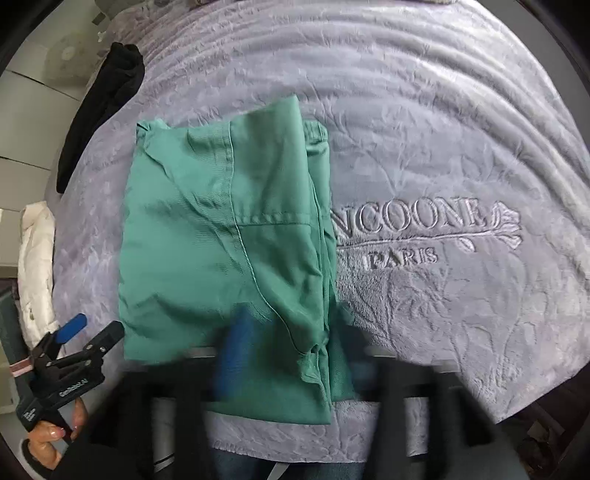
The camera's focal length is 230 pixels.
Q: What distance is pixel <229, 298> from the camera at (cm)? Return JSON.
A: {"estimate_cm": 16.9}
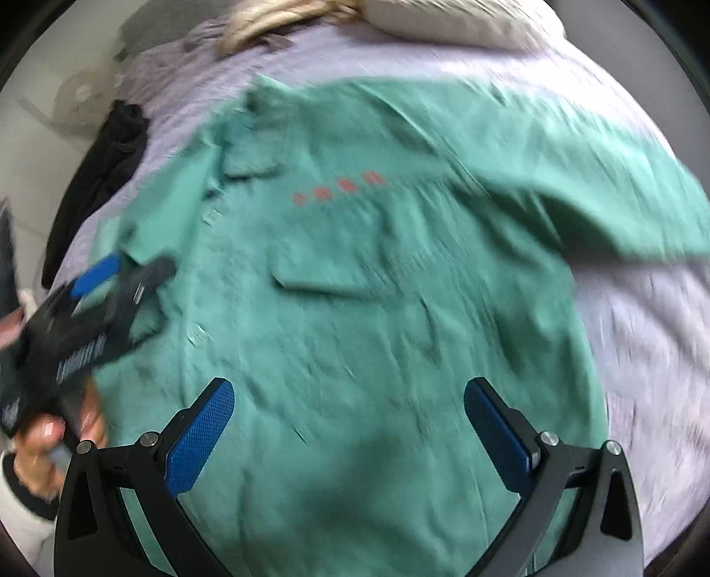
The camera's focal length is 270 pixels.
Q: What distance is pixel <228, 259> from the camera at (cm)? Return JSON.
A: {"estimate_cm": 21.7}
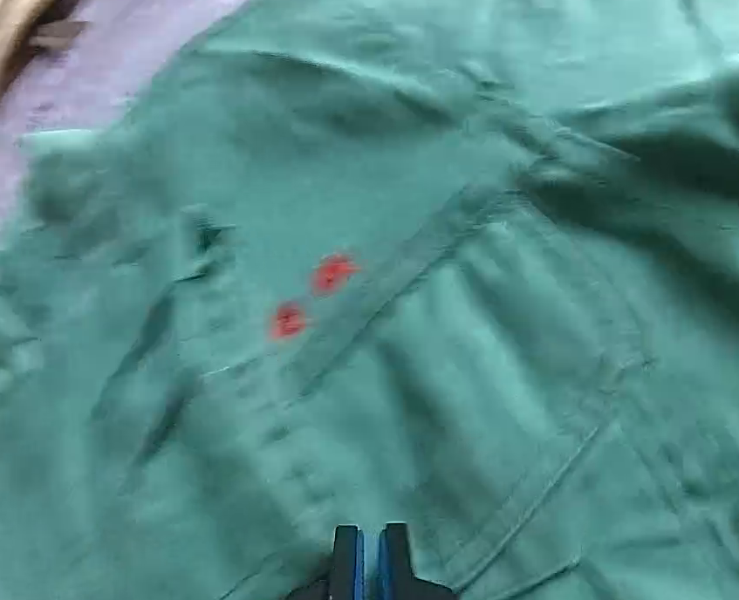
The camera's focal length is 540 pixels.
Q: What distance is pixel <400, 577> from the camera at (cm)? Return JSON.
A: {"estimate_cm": 8.9}
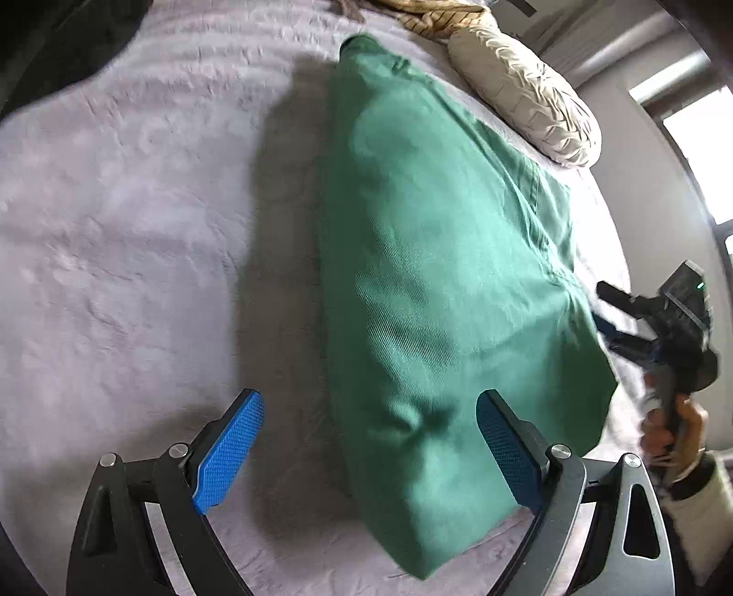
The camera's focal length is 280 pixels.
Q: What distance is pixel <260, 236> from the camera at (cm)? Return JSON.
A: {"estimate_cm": 15.8}
